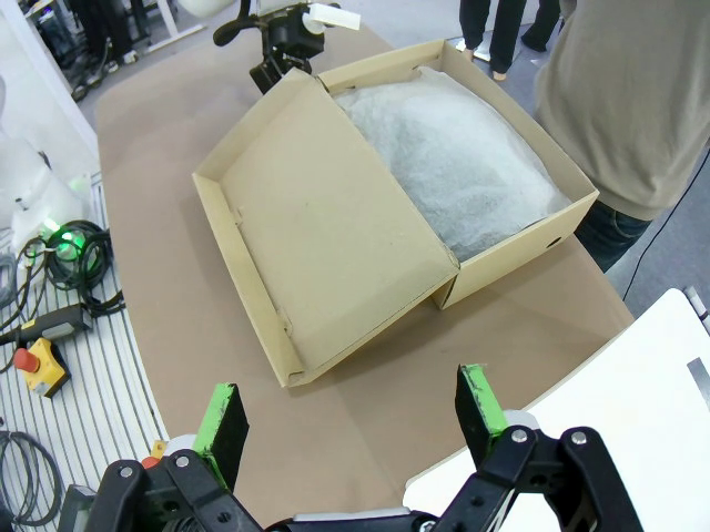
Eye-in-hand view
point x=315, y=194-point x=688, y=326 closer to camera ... point x=688, y=326
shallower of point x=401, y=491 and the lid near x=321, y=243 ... point x=401, y=491
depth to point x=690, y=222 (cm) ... 146.9
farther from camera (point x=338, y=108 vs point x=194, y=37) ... point x=194, y=37
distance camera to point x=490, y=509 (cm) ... 7.3
